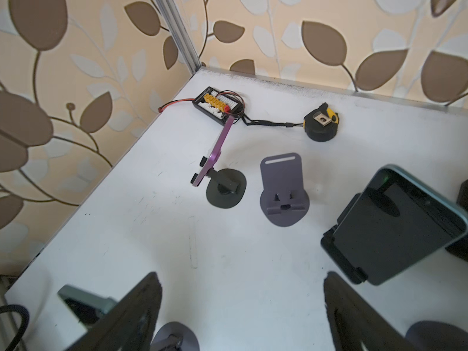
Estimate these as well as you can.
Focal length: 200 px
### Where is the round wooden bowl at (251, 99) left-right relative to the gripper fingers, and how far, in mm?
I can't find the round wooden bowl in this picture.

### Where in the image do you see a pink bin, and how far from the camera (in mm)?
I'd need a view that shows the pink bin, and this one doesn't.

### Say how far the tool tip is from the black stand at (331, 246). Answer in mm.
246 mm

